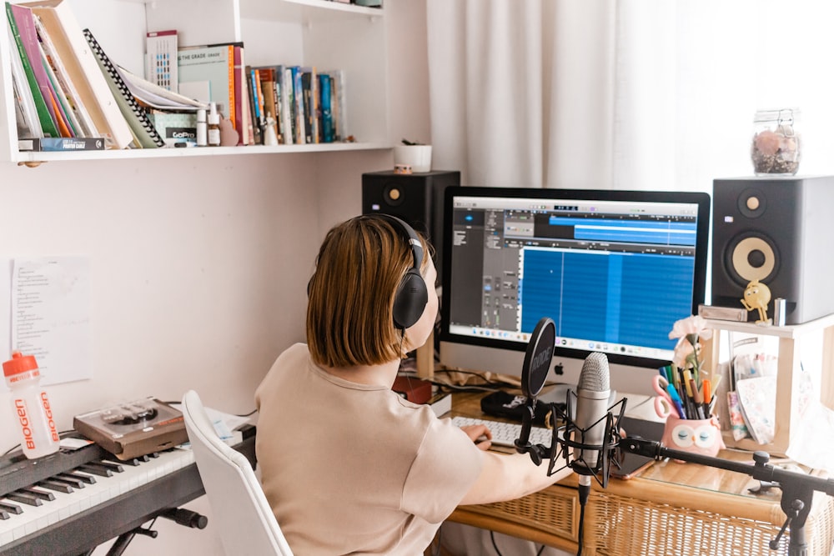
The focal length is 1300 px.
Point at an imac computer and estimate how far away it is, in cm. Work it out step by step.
Pixel: (570, 277)
Endpoints: (444, 284), (705, 269)
Size in pixels = sqrt((705 - 444)**2 + (284 - 269)**2) = 261 px
Actual size ~ 60.3 cm
Depth = focal length * actual size / size in pixels = 1300 * 60.3 / 261 = 300.3 cm
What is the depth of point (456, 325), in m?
3.200
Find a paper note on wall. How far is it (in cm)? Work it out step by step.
Pixel: (52, 315)
Endpoints: (44, 258), (64, 382)
Size in pixels = sqrt((64 - 44)**2 + (382 - 258)**2) = 126 px
Actual size ~ 28.8 cm
Depth = focal length * actual size / size in pixels = 1300 * 28.8 / 126 = 297.1 cm
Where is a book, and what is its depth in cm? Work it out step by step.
Pixel: (22, 96)
Endpoints: (7, 17), (31, 137)
Size in pixels = sqrt((31 - 7)**2 + (137 - 17)**2) = 122 px
Actual size ~ 24.7 cm
Depth = focal length * actual size / size in pixels = 1300 * 24.7 / 122 = 263.2 cm
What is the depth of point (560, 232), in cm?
302.7
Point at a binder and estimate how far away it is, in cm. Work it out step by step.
Pixel: (125, 99)
Endpoints: (84, 29), (155, 147)
Size in pixels = sqrt((155 - 84)**2 + (147 - 29)**2) = 138 px
Actual size ~ 30.1 cm
Depth = focal length * actual size / size in pixels = 1300 * 30.1 / 138 = 283.6 cm
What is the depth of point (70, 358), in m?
3.044
